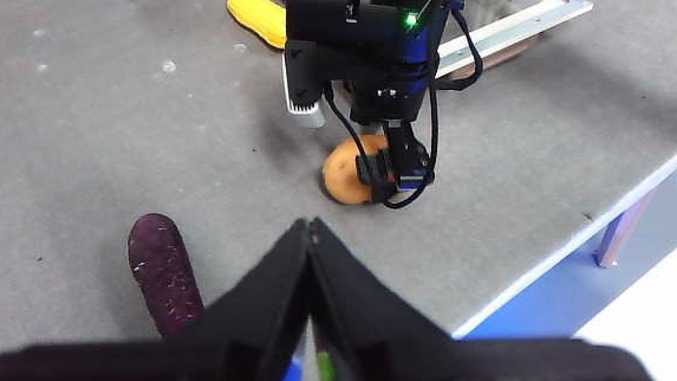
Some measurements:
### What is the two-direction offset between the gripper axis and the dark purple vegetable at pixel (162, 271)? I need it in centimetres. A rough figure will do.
left by 12 cm, down by 18 cm

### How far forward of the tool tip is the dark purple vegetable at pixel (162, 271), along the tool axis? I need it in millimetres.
252 mm

